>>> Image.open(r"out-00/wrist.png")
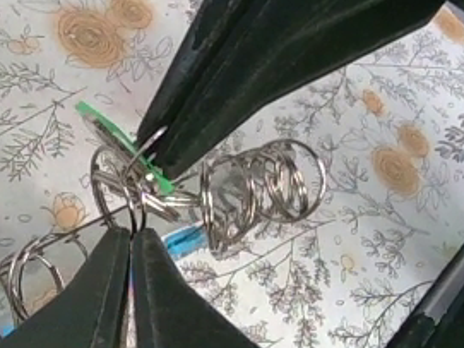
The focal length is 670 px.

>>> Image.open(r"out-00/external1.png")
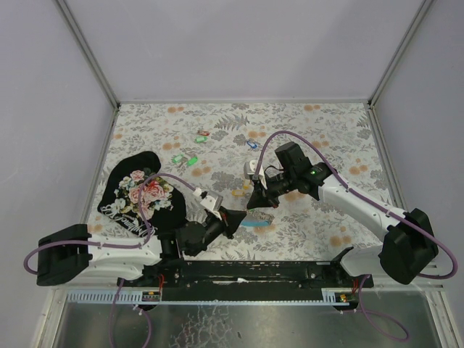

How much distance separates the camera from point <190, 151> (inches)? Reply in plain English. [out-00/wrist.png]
Roughly 5in.
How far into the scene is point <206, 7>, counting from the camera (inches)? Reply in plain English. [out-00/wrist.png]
Close to 5in.
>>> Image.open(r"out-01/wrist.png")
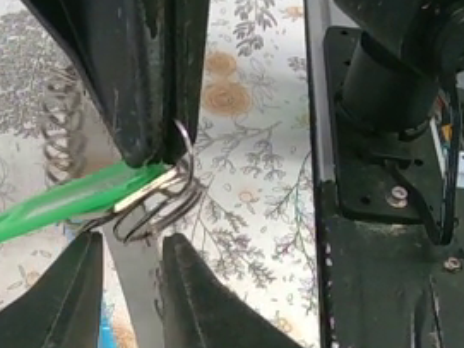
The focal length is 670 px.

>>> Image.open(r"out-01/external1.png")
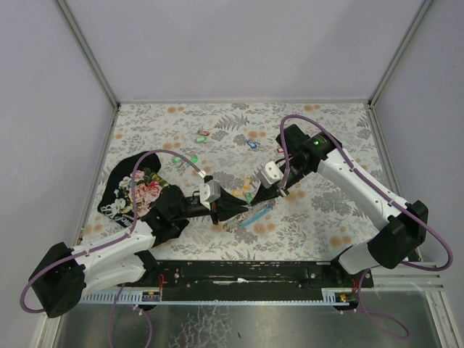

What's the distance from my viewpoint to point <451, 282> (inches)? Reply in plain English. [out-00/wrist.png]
About 17in.
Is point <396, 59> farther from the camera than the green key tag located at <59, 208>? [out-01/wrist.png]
yes
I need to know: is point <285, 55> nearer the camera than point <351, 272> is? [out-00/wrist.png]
yes
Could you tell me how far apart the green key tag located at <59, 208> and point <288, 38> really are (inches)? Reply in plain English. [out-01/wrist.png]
About 18in, straight-line.
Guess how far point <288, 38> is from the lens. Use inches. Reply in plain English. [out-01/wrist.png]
23in or so.
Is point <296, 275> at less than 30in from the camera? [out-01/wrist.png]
yes
